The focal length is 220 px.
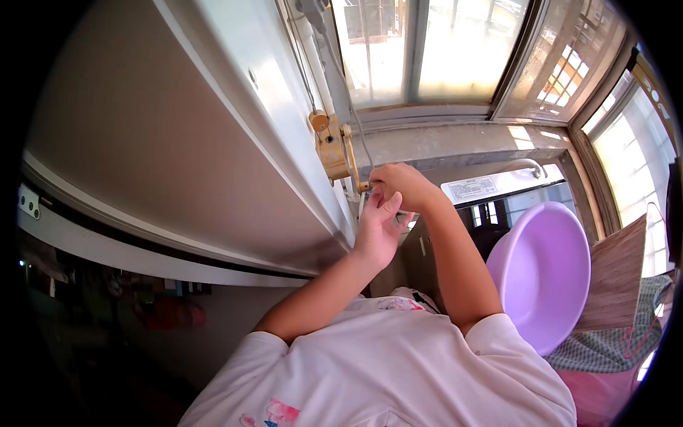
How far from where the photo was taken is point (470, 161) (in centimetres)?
68.0

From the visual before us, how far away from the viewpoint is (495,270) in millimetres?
337

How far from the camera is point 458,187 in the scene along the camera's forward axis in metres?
0.55

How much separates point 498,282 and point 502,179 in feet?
1.25

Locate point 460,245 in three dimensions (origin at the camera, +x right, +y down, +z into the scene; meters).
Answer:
(0.146, 0.043, 0.268)

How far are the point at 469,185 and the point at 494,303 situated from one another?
391 mm

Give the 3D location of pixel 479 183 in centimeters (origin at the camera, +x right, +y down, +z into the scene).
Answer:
(36.5, -8.6, 54.8)

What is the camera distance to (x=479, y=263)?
0.26 metres

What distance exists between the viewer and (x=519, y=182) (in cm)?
54.7

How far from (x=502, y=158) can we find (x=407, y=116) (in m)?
0.43

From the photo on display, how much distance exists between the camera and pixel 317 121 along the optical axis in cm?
27.2

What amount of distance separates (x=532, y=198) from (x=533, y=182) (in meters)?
0.79

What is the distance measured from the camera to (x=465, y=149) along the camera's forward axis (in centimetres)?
63.1

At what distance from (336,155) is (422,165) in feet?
1.44

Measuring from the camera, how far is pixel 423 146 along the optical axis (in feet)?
2.08

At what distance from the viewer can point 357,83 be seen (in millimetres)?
703

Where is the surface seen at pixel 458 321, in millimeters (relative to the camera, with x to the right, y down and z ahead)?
(154, 157, 263)
